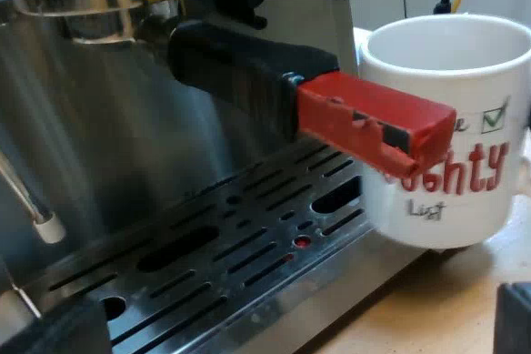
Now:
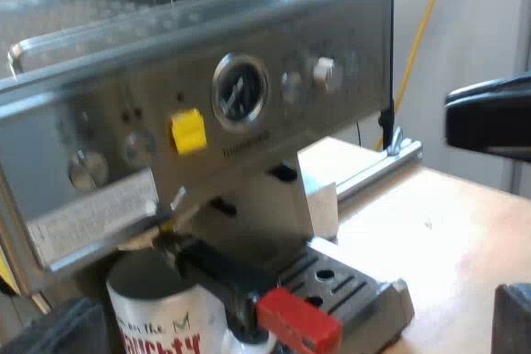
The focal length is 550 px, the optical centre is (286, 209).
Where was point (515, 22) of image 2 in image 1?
out of view
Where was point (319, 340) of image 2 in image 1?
[418, 130]
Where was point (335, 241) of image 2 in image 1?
hidden
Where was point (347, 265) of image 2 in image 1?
hidden
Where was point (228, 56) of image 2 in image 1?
out of view
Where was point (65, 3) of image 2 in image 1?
out of view
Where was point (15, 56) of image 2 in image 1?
out of view
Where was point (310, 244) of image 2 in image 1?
hidden
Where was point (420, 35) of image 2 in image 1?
out of view
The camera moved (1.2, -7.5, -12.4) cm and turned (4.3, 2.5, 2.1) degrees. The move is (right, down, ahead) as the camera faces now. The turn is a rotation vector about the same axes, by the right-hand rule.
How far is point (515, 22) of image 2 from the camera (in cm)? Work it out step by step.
Match in image 1: out of view, so can't triangulate
Estimated depth ≈ 130.2 cm
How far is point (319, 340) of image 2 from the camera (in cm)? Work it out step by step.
Match in image 1: (418, 130)
Lens distortion: small
Corrected for the turn = (418, 130) rotated by (-4.3, -2.5, -2.1) degrees = (390, 168)
Shift in y = 168 − 340 = -172 px
Pixels from centre = 168 − 209 = -41 px
Depth = (focal length × move down − pixels from centre × move ahead) / shift = (550 × (-7.5) − (-41) × (-12.4)) / (-172) = (-4125 − 508.4) / (-172) = -4633.4 / (-172) = 26.9 cm
